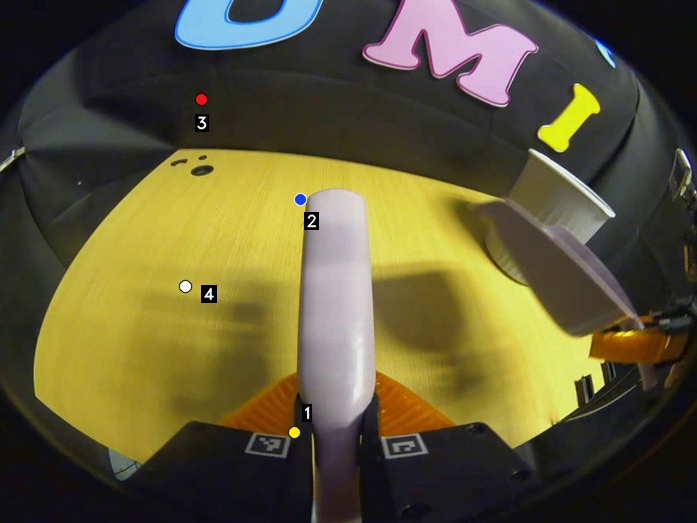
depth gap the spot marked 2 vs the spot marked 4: 0.175 m.
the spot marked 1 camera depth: 0.076 m.
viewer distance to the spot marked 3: 0.381 m.
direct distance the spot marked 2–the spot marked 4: 0.266 m.
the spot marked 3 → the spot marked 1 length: 0.659 m.
